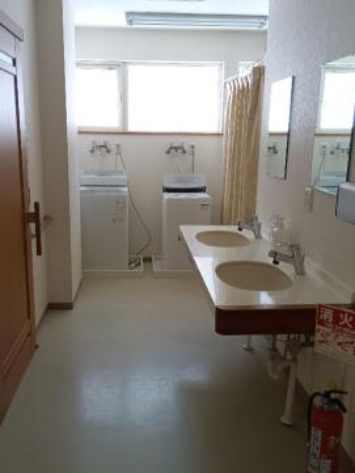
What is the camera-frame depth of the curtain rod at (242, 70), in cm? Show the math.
Opposite edges: (224, 77), (264, 61)
Actual size across the view ≈ 35.7 cm
Size in pixels = √((264 − 224)² + (77 − 61)²) = 43 px
Focal length ≈ 460 px
Distance = focal length × actual size ÷ size in pixels = 460 × 35.7 ÷ 43 = 381.9 cm
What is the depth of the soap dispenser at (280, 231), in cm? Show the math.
Opposite edges: (280, 215), (280, 251)
Actual size across the view ≈ 21.7 cm
Size in pixels = 251 − 215 = 36 px
Distance = focal length × actual size ÷ size in pixels = 460 × 21.7 ÷ 36 = 277.3 cm
